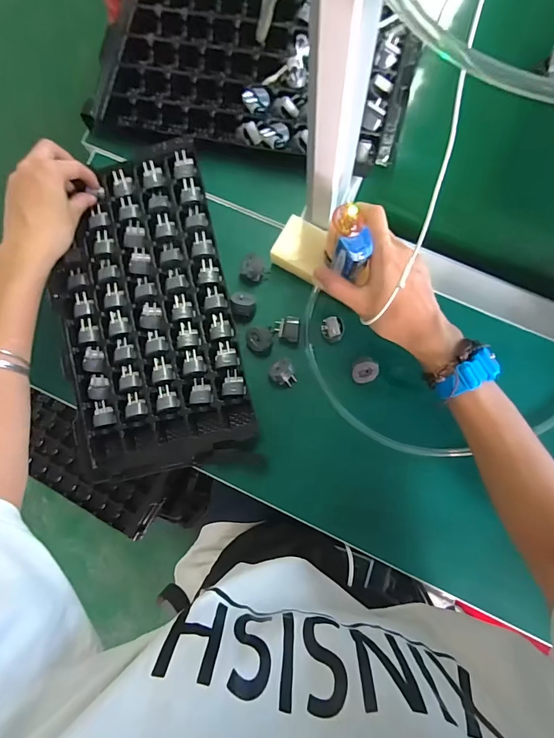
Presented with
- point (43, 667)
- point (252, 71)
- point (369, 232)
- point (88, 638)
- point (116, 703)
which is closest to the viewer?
point (116, 703)

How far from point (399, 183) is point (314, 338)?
0.262 meters

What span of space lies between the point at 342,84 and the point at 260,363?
257 mm

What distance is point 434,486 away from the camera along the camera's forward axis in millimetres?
413

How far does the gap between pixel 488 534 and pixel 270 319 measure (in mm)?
323

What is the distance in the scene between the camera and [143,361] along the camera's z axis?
451mm

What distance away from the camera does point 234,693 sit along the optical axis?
0.701 ft

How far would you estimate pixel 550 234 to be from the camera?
524mm

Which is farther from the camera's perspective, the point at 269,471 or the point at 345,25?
the point at 269,471

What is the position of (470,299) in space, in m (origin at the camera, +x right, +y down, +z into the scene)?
(0.227, -0.076, 0.490)

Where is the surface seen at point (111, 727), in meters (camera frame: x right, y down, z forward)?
(-0.085, 0.184, 0.183)

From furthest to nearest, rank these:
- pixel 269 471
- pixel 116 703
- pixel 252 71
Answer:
pixel 252 71
pixel 269 471
pixel 116 703

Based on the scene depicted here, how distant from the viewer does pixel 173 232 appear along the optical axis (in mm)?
486

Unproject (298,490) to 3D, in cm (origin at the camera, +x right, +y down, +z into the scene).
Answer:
(2.4, 14.3, 44.7)

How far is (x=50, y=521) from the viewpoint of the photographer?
1204 mm

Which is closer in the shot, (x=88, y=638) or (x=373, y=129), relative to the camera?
(x=88, y=638)

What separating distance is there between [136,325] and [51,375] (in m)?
0.152

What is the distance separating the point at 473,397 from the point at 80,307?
42.8 centimetres

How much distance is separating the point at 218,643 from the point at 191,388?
0.263m

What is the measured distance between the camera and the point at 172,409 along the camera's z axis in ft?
1.445

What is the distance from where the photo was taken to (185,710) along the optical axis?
198 mm

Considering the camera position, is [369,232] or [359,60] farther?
[369,232]

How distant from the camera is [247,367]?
468mm
